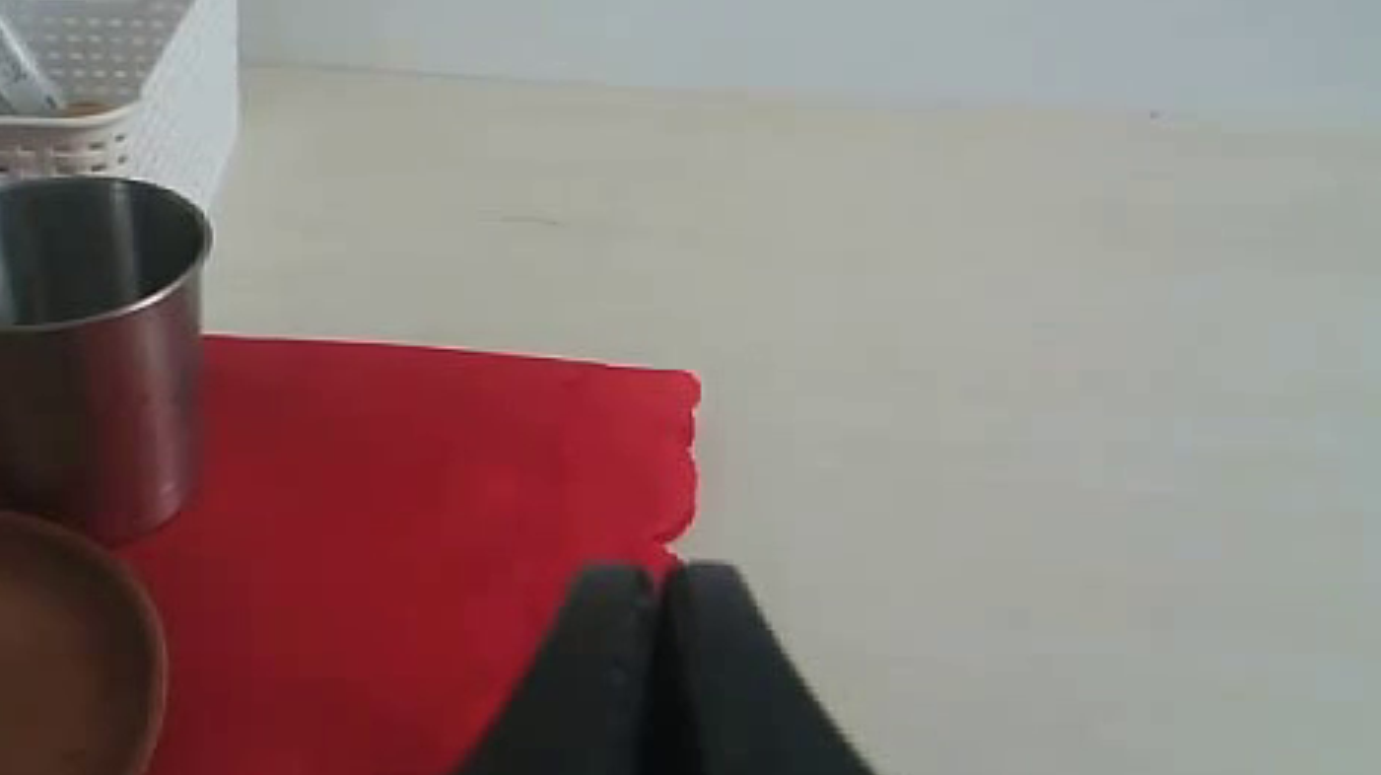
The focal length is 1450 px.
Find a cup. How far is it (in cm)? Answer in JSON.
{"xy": [51, 291], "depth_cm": 40.9}
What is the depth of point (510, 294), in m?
0.530
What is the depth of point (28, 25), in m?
0.629
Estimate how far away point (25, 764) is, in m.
0.329
